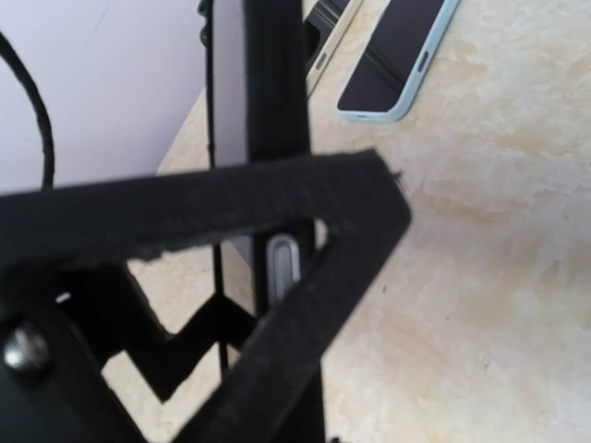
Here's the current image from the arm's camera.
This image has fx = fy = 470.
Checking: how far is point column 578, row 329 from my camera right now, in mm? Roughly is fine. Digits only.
200
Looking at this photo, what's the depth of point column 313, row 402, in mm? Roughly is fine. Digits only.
76
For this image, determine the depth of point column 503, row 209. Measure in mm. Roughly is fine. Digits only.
256
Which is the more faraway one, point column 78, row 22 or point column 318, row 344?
point column 78, row 22
